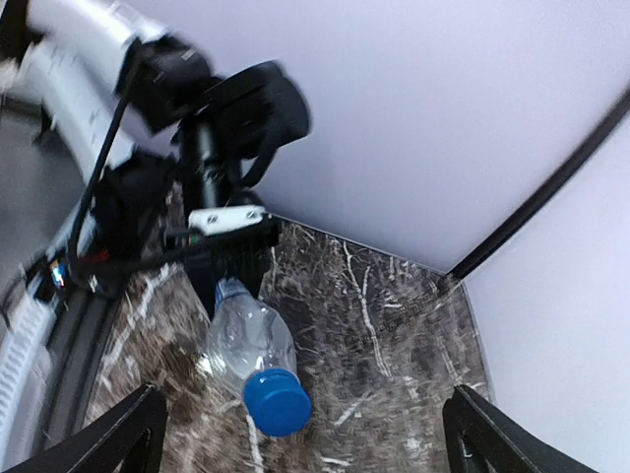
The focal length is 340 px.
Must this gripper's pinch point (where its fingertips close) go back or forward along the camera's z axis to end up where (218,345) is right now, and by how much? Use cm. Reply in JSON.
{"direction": "forward", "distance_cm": 9.1}

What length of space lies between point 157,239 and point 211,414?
0.888ft

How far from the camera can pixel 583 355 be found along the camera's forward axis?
0.448 metres

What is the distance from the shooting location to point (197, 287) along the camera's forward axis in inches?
9.92

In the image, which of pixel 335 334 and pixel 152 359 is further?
pixel 335 334

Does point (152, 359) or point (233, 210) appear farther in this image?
point (152, 359)

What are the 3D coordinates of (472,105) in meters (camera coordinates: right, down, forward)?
(0.291, -0.229, 0.510)

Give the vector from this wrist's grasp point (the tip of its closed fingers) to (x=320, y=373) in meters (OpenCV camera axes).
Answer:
(0.021, 0.148, 0.372)

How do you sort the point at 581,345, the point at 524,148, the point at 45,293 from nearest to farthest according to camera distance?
the point at 45,293 → the point at 581,345 → the point at 524,148

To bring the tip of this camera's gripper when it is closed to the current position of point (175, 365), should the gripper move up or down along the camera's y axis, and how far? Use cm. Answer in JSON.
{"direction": "down", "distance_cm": 10.9}

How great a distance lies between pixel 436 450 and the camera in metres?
0.450

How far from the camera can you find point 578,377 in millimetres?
440

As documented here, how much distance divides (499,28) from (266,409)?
23.01 inches

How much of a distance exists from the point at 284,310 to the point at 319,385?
12.6 centimetres

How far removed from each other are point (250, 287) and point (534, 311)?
631 mm

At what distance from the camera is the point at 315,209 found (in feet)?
2.238

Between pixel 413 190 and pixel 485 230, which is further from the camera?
pixel 485 230

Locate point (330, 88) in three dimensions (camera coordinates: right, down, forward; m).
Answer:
(0.039, -0.236, 0.498)

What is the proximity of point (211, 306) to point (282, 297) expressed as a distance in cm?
27.3

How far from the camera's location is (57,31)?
23.8 centimetres

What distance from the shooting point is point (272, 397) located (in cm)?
14.2

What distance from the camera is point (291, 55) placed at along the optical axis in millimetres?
459

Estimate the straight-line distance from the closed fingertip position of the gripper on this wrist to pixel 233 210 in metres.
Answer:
0.146

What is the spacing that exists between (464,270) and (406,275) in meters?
0.225

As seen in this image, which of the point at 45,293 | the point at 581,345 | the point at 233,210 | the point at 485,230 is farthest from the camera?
the point at 485,230

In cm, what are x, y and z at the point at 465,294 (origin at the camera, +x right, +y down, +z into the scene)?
(39.1, 13.9, 75.7)

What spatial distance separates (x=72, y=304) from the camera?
1.183 ft
